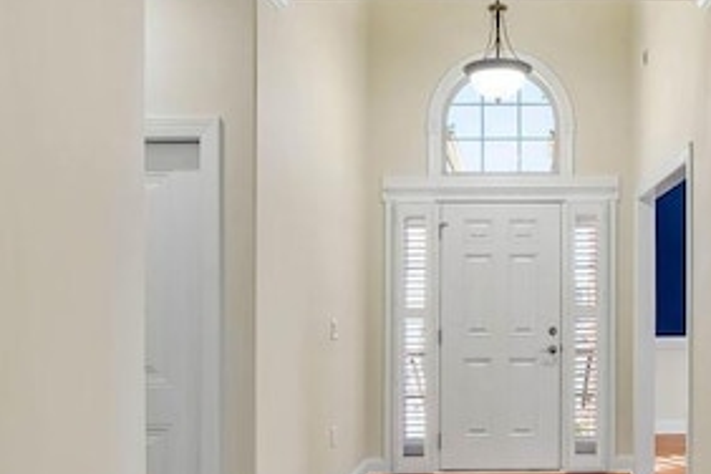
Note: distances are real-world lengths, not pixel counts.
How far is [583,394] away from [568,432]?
296mm

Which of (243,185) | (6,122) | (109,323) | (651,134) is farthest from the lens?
(651,134)

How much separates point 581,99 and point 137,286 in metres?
4.10

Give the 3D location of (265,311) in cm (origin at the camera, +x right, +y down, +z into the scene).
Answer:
(-35, 32, 344)

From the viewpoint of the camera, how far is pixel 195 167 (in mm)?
3414

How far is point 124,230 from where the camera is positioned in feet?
7.65

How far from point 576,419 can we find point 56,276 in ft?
14.2

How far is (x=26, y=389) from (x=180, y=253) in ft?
5.16

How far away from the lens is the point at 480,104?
5929 millimetres

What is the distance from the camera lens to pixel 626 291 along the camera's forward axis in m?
5.40

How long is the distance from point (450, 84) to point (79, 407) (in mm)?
4325

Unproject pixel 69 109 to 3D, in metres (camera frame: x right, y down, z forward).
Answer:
(-0.64, -0.29, 2.09)

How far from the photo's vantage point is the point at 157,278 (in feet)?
11.2

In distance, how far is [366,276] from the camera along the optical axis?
577 cm

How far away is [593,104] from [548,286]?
4.41 ft

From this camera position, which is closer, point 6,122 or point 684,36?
point 6,122

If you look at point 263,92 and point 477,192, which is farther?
point 477,192

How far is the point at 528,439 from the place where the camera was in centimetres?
555

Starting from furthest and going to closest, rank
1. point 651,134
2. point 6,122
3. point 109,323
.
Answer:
point 651,134
point 109,323
point 6,122

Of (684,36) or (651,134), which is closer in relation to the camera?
(684,36)

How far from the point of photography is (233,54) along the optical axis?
3398 millimetres

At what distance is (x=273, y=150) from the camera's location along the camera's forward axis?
11.8ft

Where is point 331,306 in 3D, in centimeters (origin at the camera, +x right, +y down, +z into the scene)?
(-12, 41, 475)
